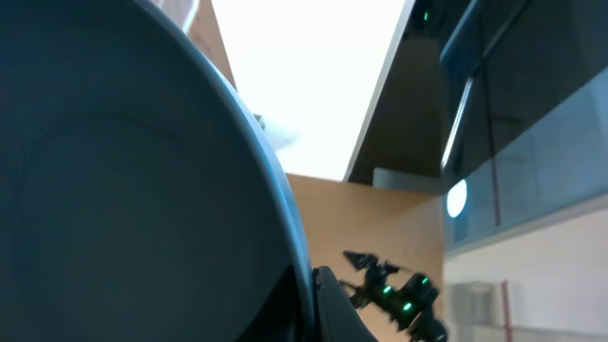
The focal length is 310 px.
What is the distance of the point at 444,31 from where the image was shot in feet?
11.308

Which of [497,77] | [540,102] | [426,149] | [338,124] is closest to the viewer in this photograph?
[338,124]

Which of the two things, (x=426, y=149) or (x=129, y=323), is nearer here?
(x=129, y=323)

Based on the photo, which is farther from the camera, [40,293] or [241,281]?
[40,293]

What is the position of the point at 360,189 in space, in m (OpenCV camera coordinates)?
(0.228, 0.074, 1.296)

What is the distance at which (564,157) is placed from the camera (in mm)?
2131

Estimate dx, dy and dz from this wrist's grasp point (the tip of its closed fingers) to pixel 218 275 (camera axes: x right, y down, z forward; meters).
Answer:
(-0.036, 0.010, 0.034)

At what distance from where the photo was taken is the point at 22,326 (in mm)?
155

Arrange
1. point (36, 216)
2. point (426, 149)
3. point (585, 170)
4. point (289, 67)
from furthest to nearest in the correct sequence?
point (585, 170) > point (426, 149) > point (289, 67) > point (36, 216)

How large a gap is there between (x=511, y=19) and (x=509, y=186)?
1.466 metres

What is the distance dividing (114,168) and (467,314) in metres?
3.459

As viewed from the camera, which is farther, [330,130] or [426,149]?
[426,149]

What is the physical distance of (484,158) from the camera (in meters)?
2.859

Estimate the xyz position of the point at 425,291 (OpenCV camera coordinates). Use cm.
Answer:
(27.3, 27.4, 70.3)

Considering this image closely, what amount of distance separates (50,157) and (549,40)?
3079 mm

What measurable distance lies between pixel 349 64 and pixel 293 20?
0.590 ft

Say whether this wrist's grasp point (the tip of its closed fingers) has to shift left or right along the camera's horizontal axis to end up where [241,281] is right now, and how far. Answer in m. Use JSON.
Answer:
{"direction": "left", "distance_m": 0.025}

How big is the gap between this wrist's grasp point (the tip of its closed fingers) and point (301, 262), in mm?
23

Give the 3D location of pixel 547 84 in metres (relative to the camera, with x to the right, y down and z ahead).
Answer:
(1.818, -0.660, 2.295)

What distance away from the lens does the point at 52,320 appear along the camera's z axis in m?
0.153

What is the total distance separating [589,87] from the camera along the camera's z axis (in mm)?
2009

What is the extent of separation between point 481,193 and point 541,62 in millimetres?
1180

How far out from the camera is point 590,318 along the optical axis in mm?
1906

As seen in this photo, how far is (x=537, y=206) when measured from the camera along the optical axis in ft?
7.571

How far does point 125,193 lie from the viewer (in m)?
0.136

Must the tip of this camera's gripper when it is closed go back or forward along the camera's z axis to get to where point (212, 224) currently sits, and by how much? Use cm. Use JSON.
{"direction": "forward", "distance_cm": 3.0}

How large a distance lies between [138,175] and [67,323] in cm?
9.0
